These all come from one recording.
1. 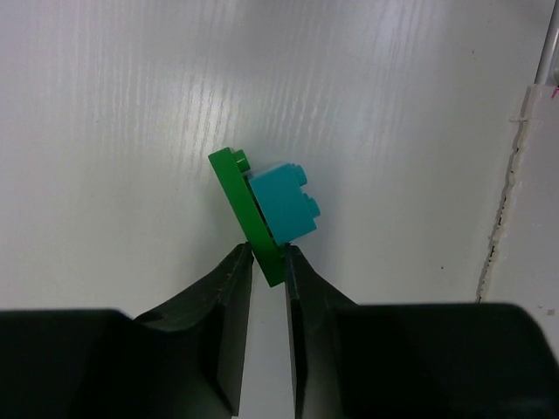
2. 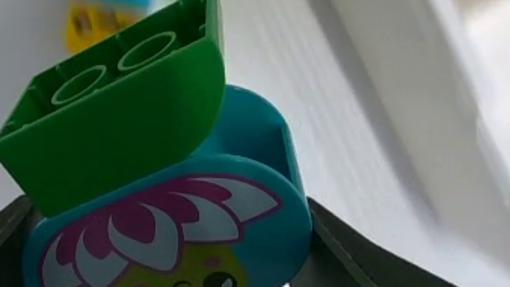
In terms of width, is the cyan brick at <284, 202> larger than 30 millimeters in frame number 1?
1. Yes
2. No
2.
